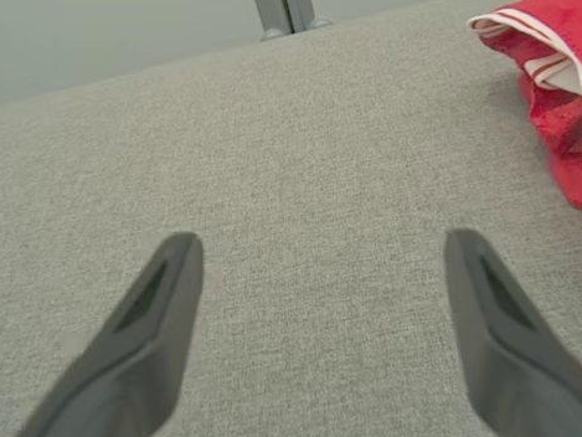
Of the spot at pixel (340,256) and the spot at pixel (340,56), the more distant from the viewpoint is the spot at pixel (340,56).
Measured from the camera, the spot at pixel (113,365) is 0.08 meters away.
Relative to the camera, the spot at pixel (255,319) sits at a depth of 0.25 meters.
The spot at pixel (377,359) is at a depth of 0.22 meters.
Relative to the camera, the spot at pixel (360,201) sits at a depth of 0.28 meters.
